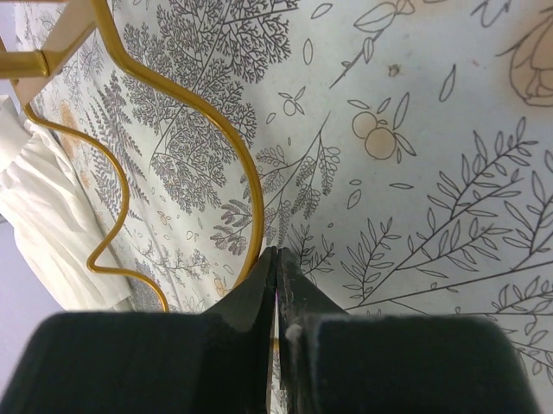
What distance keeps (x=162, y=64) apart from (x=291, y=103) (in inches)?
3.38

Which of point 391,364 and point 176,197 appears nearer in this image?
point 391,364

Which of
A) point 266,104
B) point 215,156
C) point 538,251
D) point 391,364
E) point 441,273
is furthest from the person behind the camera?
point 215,156

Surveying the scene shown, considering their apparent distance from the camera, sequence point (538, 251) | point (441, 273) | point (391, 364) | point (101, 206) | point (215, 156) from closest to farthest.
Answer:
point (391, 364) < point (538, 251) < point (441, 273) < point (215, 156) < point (101, 206)

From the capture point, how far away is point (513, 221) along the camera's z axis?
8.3 cm

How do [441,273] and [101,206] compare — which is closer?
[441,273]

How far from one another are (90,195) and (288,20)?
0.309 metres

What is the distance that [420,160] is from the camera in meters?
0.094

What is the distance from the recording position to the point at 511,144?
0.255ft

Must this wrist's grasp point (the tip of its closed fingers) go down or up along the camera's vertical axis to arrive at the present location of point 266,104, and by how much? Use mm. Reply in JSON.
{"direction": "up", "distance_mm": 59}

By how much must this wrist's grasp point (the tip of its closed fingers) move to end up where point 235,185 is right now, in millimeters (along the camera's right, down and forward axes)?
(-20, -31, 11)

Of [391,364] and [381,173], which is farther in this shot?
[381,173]

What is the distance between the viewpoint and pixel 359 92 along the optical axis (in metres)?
0.100

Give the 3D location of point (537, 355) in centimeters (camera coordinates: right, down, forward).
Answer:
(7.0, 3.9, 9.1)

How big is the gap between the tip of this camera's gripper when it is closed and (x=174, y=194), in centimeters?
9.2

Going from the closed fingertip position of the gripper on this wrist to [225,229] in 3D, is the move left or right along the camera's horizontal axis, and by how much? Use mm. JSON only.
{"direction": "left", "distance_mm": 28}

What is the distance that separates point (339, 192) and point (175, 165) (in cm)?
11.2

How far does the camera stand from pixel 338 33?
0.321 feet

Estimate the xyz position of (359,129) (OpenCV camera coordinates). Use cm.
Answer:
(2.5, -2.5, 10.4)

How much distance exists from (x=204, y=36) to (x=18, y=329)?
906 millimetres

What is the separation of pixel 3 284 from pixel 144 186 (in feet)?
2.565

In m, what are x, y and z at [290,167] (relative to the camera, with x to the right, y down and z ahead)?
(0.004, -0.017, 0.131)

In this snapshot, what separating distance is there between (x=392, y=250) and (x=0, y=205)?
1.379 ft

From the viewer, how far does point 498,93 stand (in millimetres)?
76

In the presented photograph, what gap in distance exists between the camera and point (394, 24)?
8.6cm

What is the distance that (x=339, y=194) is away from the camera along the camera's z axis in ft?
0.390

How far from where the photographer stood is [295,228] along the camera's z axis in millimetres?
141
